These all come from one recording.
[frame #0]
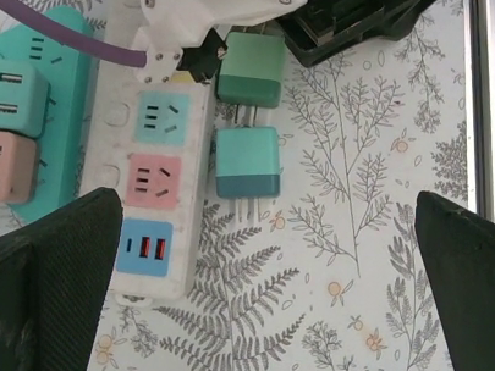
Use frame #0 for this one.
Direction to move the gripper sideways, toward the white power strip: left.
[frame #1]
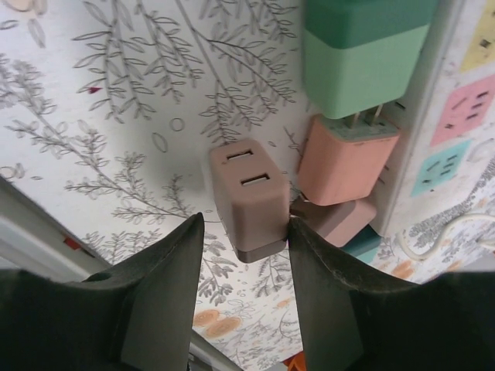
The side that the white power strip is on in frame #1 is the right.
